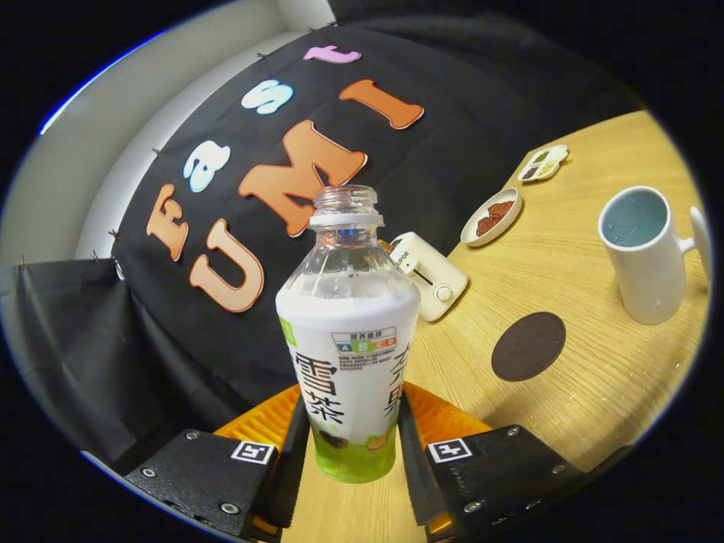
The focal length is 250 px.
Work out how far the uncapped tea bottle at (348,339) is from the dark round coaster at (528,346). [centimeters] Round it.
roughly 25 cm
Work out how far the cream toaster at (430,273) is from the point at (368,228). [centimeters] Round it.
roughly 37 cm
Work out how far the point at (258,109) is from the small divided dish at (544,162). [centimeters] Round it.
roughly 98 cm
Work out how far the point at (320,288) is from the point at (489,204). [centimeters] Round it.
roughly 72 cm
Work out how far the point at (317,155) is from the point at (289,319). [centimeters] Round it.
roughly 73 cm
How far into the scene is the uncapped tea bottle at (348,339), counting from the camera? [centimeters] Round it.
roughly 8 cm
